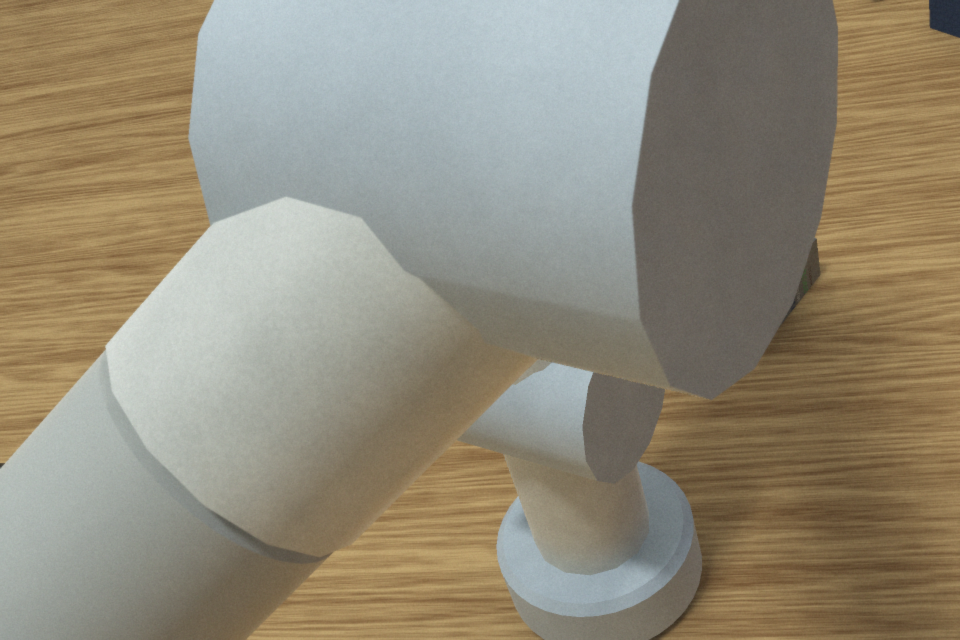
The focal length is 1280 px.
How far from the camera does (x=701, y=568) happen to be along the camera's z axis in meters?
0.582

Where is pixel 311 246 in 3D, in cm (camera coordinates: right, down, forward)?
(-2.4, -1.0, 18.1)

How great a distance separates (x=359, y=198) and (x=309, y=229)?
1.0cm

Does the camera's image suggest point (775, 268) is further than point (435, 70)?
Yes

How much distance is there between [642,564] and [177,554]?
1.266 feet

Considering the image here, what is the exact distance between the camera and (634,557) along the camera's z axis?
0.559 metres

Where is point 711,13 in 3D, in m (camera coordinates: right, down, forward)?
(0.029, -0.038, 0.159)

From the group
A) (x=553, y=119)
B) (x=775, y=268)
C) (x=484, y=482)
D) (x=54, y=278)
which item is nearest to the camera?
(x=553, y=119)

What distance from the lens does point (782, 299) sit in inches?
7.85

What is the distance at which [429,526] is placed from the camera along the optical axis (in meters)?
0.650

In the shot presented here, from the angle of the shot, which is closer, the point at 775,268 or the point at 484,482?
the point at 775,268

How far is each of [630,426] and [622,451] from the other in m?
0.010

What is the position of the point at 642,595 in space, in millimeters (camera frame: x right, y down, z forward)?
(69, 118, 546)

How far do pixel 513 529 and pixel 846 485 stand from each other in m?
0.159

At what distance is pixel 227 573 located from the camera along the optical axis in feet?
0.648

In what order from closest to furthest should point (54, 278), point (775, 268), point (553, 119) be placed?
point (553, 119)
point (775, 268)
point (54, 278)

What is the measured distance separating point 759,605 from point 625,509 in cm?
8.1

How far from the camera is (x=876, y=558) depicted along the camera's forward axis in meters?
0.569

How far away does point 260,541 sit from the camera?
7.78 inches

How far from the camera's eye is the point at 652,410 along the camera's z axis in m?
0.518

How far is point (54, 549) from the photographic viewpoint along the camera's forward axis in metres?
0.197

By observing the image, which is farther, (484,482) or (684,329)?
(484,482)

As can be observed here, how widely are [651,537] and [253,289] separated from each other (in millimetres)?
407
